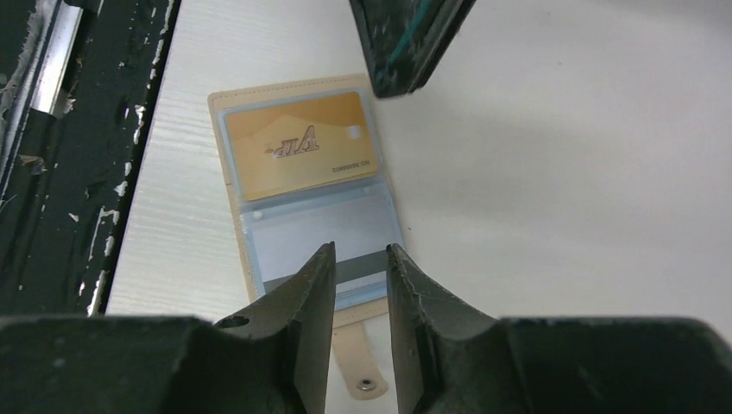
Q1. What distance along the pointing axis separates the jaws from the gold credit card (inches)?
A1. about 3.9 in

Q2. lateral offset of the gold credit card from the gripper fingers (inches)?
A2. 1.5 in left

